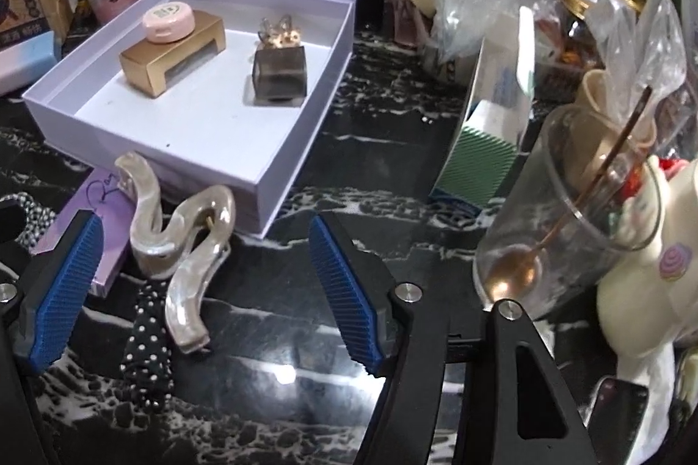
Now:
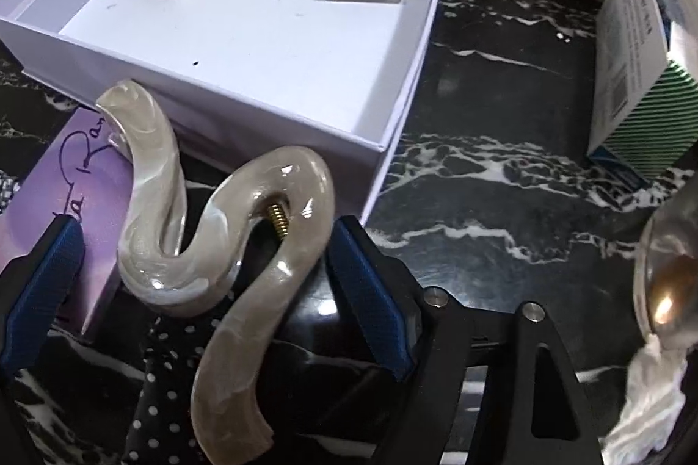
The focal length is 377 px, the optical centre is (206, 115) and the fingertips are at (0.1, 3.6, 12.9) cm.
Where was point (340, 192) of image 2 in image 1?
[242, 209]
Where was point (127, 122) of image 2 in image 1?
[133, 172]
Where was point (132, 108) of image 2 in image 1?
[135, 166]
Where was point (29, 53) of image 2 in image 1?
[53, 129]
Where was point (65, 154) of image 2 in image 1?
[90, 192]
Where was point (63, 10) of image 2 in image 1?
[76, 101]
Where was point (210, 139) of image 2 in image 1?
[176, 187]
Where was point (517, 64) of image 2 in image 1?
[383, 142]
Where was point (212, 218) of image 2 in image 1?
[176, 218]
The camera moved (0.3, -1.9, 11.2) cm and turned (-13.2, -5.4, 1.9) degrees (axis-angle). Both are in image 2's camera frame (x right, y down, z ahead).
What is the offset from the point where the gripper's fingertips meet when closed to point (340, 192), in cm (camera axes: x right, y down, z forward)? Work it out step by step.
Same point in image 1: (242, 209)
Lens distortion: small
Without the rotation = (242, 209) rotated by (13.2, 5.4, -1.9) degrees = (278, 119)
Disparity in y = 119 − 192 = -73 px
Pixels from centre = 119 − 115 = 4 px
Depth = (focal length × move down − pixels from centre × move ahead) / disparity = (377 × (-1.9) − 4 × 11.2) / (-73) = (-716.3 − 44.8) / (-73) = -761.1 / (-73) = 10.4 cm
Right of the camera ≈ 3.9 cm
Down from the camera ≈ 2.3 cm
Offset = (right, down, depth) − fingertips = (3.9, 2.3, 10.4) − (0.1, 3.6, 12.9) = (3.8, -1.3, -2.5) cm
Between the fingers? no
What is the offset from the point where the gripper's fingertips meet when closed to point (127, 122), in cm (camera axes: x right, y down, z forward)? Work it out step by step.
Same point in image 1: (133, 172)
Lens distortion: small
Without the rotation = (133, 172) rotated by (13.2, 5.4, -1.9) degrees = (170, 86)
Disparity in x = 170 − 127 = 43 px
Pixels from centre = 170 − 206 = -36 px
Depth = (focal length × move right − pixels from centre × move ahead) / disparity = (377 × 0.3 − (-36) × 11.2) / 43 = (113.1 − (-403.2)) / 43 = 516.3 / 43 = 12.0 cm
Right of the camera = (x − centre x) × depth / focal length = (127 − 206) × 12.0 / 377 = -2.5 cm
Down from the camera = (y − centre y) × depth / focal length = (122 − 115) × 12.0 / 377 = 0.2 cm
Offset = (right, down, depth) − fingertips = (-2.5, 0.2, 12.0) − (0.1, 3.6, 12.9) = (-2.6, -3.4, -0.9) cm
Between the fingers? no
